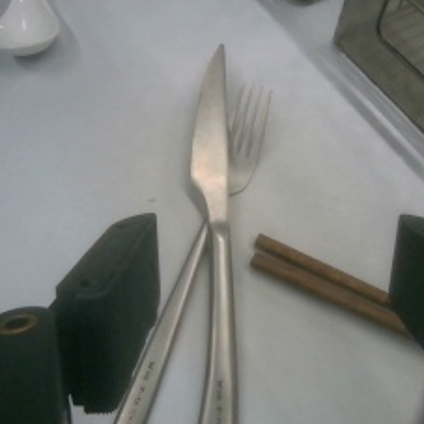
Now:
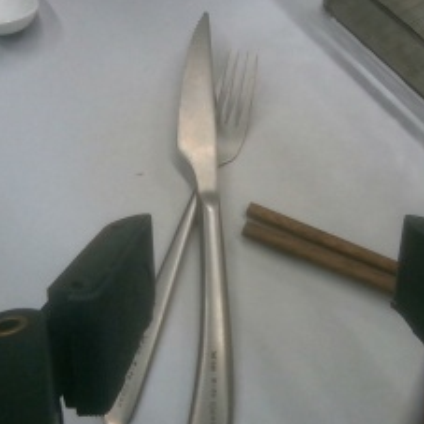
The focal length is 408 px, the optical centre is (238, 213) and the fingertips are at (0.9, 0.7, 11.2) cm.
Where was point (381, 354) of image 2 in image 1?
[381, 386]
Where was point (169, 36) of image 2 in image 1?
[184, 65]
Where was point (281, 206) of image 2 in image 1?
[288, 238]
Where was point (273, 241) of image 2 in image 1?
[280, 273]
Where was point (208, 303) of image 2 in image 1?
[215, 332]
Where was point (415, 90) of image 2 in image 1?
[420, 129]
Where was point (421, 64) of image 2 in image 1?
out of view
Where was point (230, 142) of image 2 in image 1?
[241, 173]
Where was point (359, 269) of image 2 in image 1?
[363, 305]
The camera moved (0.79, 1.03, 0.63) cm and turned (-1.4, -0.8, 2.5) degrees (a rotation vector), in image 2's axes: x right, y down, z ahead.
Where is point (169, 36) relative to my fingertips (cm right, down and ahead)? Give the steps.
In image 1: (184, 65)
Lens distortion: small
With the camera's turn undone = (184, 65) rotated by (1.4, 0.8, -2.5) degrees = (183, 56)
Parallax in y = 56 - 36 = 20 px
Pixels from centre = 56 - 213 = -157 px
Depth = (focal length * move down - pixels from centre * move ahead) / parallax = (408 * 1.03 - (-157) * 0.63) / 20 = (420.24 - (-98.91)) / 20 = 519.15 / 20 = 26.0 cm
Right of the camera = (x - centre x) * depth / focal length = (169 - 238) * 26.0 / 408 = -4.4 cm
Down from the camera = (y - centre y) * depth / focal length = (36 - 213) * 26.0 / 408 = -11.3 cm
Offset = (right, down, depth) - fingertips = (-4.4, -11.3, 26.0) - (0.9, 0.7, 11.2) = (-5.3, -12.0, 14.8) cm
Between the fingers? no
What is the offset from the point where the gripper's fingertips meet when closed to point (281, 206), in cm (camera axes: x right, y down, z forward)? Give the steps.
In image 1: (288, 238)
Lens distortion: small
With the camera's turn undone = (288, 238) rotated by (1.4, 0.8, -2.5) degrees = (295, 226)
Parallax in y = 226 - 206 = 20 px
Pixels from centre = 226 - 213 = 13 px
Depth = (focal length * move down - pixels from centre * move ahead) / parallax = (408 * 1.03 - 13 * 0.63) / 20 = (420.24 - 8.19) / 20 = 412.05 / 20 = 20.6 cm
Right of the camera = (x - centre x) * depth / focal length = (281 - 238) * 20.6 / 408 = 2.2 cm
Down from the camera = (y - centre y) * depth / focal length = (206 - 213) * 20.6 / 408 = -0.4 cm
Offset = (right, down, depth) - fingertips = (2.2, -0.4, 20.6) - (0.9, 0.7, 11.2) = (1.3, -1.1, 9.4) cm
Between the fingers? no
